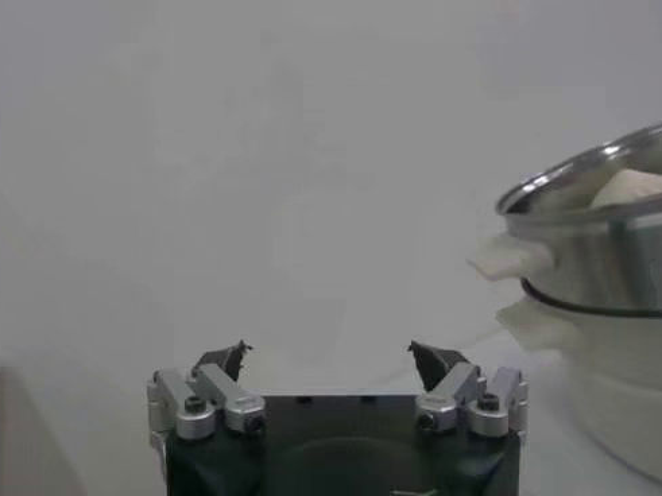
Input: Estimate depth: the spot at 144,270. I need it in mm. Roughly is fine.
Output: 609 millimetres
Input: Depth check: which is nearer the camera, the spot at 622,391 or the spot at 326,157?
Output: the spot at 622,391
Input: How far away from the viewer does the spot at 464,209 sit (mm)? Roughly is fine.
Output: 628 millimetres
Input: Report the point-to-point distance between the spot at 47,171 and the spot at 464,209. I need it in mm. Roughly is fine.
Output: 574 millimetres
